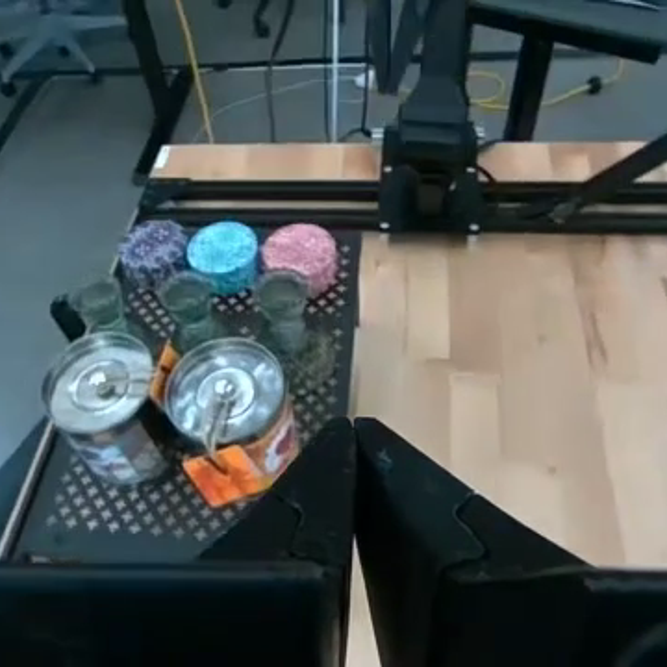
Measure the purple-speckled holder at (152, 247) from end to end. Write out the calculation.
Physical size: about 5.8 cm
Edges: (119, 254), (184, 254)
Apparent size = 184 - 119 = 65 px
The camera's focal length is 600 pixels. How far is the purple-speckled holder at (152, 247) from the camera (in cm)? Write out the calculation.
Depth = focal length * physical size / apparent size = 600 * 5.8 / 65 = 53.5 cm
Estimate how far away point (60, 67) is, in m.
2.801
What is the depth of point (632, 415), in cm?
57.6
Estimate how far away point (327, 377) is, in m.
0.478
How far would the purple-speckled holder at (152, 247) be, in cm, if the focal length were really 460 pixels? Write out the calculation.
Depth = focal length * physical size / apparent size = 460 * 5.8 / 65 = 41.0 cm
